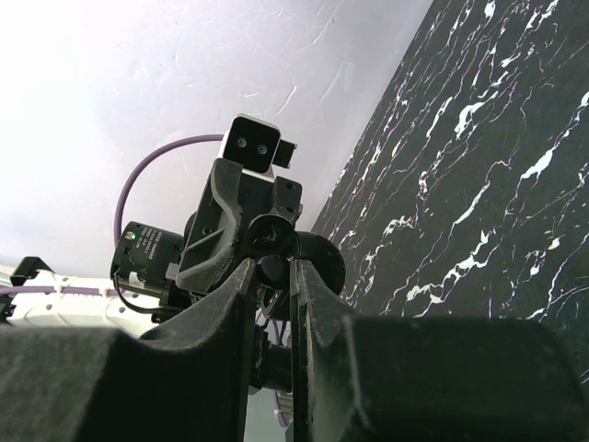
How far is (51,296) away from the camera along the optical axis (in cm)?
39.2

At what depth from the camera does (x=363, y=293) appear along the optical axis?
1.506 ft

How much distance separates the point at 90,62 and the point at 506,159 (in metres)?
0.619

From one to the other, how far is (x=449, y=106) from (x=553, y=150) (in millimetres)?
171

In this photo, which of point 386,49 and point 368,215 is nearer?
point 368,215

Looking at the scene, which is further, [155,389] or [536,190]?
[536,190]

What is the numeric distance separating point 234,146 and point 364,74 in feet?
1.367

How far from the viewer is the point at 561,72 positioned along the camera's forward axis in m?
0.288

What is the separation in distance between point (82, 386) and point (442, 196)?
390 millimetres

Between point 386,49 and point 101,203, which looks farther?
point 101,203

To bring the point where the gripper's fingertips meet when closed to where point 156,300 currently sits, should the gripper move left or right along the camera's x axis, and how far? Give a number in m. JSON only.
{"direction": "left", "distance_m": 0.132}

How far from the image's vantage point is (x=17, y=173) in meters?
0.657

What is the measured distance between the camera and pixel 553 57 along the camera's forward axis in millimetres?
301

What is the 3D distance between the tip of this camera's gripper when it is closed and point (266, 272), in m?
0.019

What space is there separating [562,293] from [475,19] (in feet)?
1.162

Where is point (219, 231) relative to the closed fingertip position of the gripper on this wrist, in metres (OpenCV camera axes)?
(-0.036, -0.013, 0.062)

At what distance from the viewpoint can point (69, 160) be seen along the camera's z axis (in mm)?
655

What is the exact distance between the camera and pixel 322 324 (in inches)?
3.10

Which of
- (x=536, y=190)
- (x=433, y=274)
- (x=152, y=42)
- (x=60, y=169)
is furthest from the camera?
(x=60, y=169)

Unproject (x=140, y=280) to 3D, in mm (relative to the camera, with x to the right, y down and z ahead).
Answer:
(-133, 48, 310)

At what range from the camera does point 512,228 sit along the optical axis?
11.11 inches

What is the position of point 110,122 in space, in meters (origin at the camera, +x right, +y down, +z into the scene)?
(-0.323, -0.178, 0.631)

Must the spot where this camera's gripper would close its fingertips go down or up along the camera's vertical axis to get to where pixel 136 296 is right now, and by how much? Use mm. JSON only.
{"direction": "down", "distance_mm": 57}

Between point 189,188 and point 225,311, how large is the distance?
647mm

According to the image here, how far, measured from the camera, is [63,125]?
0.625 metres

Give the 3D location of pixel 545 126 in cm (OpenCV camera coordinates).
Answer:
(19.9, -7.8, 28.5)

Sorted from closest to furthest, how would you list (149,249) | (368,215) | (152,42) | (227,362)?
(227,362)
(149,249)
(368,215)
(152,42)
